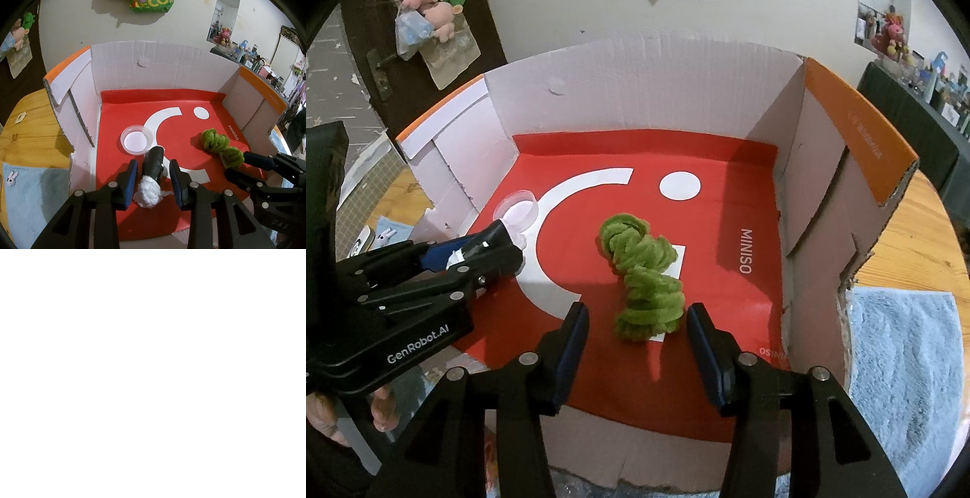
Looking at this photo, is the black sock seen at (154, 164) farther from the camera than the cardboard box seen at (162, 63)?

No

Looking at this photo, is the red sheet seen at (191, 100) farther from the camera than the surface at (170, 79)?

Yes

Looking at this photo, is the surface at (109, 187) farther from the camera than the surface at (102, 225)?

Yes

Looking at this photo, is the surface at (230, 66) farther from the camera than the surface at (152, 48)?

Yes

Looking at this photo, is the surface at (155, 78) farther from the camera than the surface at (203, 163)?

Yes

